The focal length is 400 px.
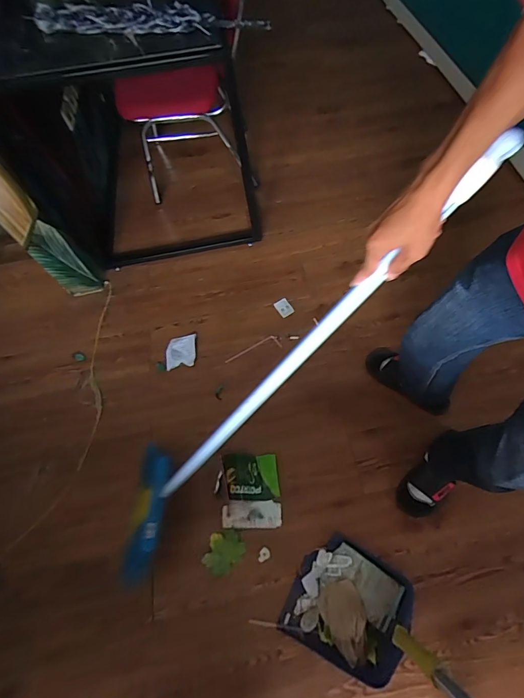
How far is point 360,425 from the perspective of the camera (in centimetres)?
129.5

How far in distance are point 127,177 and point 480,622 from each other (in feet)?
6.83

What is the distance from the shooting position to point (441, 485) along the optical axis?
1152 mm

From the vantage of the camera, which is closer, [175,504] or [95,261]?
[175,504]

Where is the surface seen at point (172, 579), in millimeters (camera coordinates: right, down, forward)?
(-228, 588, 1198)

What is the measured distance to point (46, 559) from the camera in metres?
1.23

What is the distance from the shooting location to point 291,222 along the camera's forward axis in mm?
1656

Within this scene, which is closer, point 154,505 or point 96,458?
point 154,505

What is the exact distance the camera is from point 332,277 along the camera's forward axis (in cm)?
153.1

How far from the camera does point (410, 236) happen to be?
1.381ft

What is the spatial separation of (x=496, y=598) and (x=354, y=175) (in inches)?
62.38

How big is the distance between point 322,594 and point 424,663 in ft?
1.28

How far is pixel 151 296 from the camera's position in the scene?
1.58m

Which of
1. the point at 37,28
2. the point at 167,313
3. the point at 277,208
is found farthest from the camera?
the point at 277,208

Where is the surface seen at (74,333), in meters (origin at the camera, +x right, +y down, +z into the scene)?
(-0.684, -0.080, 1.543)

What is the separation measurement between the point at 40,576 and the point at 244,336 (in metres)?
0.85

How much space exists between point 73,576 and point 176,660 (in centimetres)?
34.0

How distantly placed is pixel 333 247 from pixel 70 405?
112.7 cm

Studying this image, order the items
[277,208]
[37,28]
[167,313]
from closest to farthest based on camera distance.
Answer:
[37,28] → [167,313] → [277,208]

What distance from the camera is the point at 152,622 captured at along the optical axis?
3.838ft

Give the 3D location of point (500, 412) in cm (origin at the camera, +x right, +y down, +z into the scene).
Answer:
(74.4, 18.5, 123.7)

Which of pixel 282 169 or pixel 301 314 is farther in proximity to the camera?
pixel 282 169

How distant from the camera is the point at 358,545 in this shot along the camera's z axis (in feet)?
3.87
